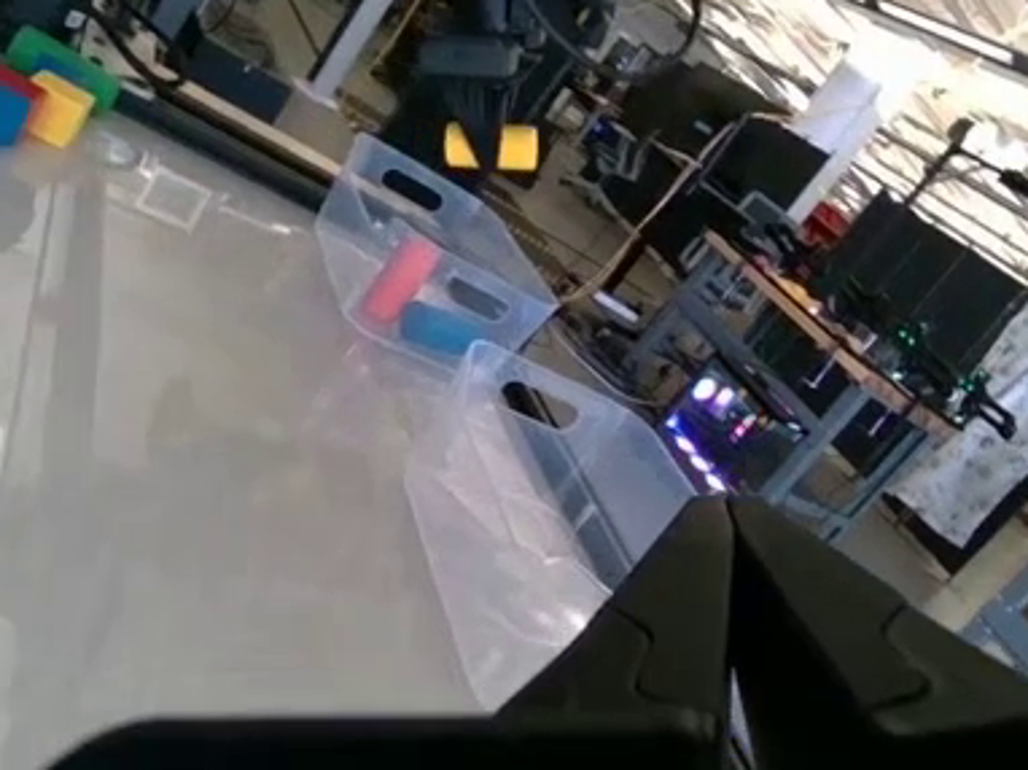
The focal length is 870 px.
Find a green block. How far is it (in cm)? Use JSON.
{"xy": [33, 44], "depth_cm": 54.6}
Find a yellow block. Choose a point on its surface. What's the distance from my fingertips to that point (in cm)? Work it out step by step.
Where the fingertips would meet: pixel (715, 546), depth ≈ 10.9 cm
Yellow block: pixel (63, 106), depth ≈ 51.1 cm
Ahead = object depth - fingertip depth = 51.1 - 10.9 = 40.2 cm
Right of the fingertips ≈ -34.8 cm
Down from the fingertips ≈ -19.2 cm
Straight-line distance = sqrt(ahead^2 + right^2 + down^2) = sqrt(40.2^2 + (-34.8)^2 + (-19.2)^2) = 56.5 cm
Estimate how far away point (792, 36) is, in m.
5.179
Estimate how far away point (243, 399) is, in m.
0.429
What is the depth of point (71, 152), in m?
0.530
